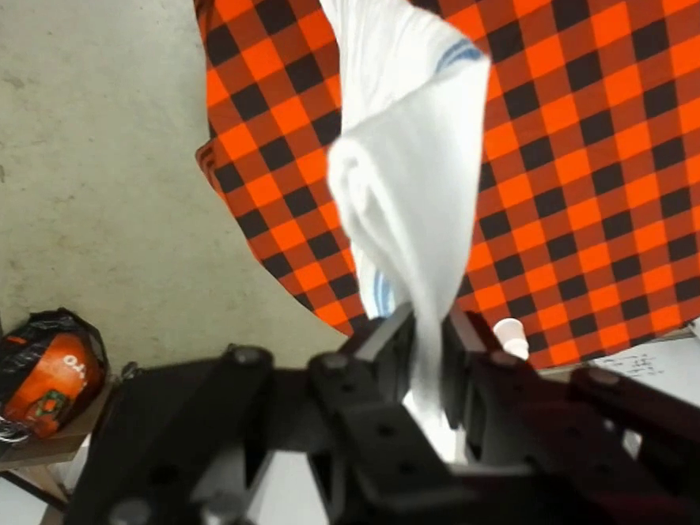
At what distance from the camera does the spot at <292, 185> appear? 85.1 cm.
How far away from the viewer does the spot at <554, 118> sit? 80.3 cm.
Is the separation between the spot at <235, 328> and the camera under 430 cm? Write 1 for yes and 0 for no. 1
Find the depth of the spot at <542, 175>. 84.7 cm.
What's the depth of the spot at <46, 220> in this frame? 172.2 cm.
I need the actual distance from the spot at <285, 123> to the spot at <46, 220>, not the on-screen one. 124.7 cm.
